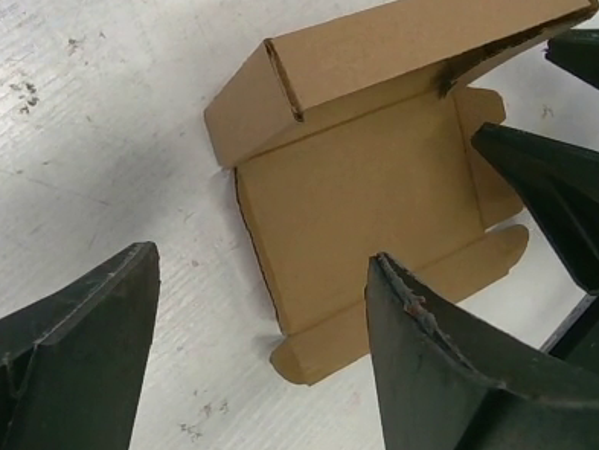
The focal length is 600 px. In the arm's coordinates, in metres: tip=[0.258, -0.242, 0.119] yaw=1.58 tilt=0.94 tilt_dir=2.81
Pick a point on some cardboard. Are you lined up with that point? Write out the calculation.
Cardboard: pixel (342, 125)
Going straight down, the gripper lands at: (164, 229)
Offset right in the image ≈ 0.081 m
Offset up in the image ≈ 0.046 m
Image right, in the arm's axes = (cos(yaw), sin(yaw)) = (cos(1.58), sin(1.58)) = (-0.009, 1.000)
Image up, in the arm's axes = (-sin(yaw), cos(yaw)) = (-1.000, -0.009)
Move = offset right · image right + offset up · image up = 0.081 · (-0.009, 1.000) + 0.046 · (-1.000, -0.009) = (-0.047, 0.081) m
New position = tip + move = (0.258, -0.242) + (-0.047, 0.081) = (0.211, -0.161) m
Length of the move = √((-0.047)² + 0.081²) = 0.094 m
Lined up (within 0.02 m)? 0.094 ≥ 0.02, so no
